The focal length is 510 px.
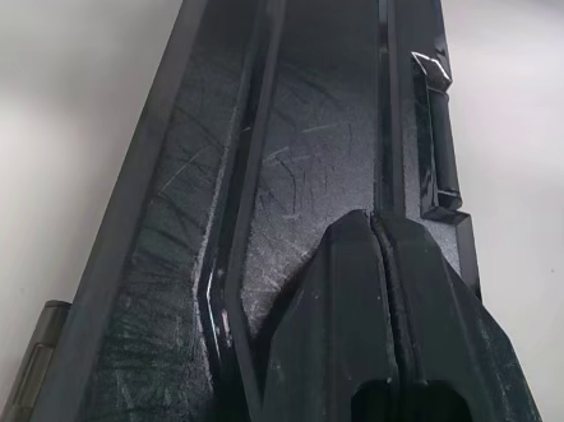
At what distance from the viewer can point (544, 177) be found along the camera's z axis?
166mm

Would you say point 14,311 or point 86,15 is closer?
point 14,311

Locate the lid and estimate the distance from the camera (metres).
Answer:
[297, 137], 0.110 metres

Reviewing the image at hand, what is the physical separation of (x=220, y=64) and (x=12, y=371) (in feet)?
0.239

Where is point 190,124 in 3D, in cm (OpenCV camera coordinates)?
(-1.8, -1.8, 10.4)

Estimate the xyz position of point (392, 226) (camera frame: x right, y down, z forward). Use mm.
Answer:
(18, 2, 81)

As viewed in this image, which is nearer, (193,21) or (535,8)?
(193,21)

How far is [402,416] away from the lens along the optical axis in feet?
0.192

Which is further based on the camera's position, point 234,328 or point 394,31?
point 394,31

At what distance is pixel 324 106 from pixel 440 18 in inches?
2.58

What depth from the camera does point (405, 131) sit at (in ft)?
0.392

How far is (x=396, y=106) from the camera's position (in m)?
0.123

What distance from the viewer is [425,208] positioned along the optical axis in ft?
0.360

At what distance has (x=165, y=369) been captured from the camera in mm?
82

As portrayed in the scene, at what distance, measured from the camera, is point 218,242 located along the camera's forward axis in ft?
0.304

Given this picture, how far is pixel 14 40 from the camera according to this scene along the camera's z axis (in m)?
0.129

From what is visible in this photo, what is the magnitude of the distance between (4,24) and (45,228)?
0.194 ft
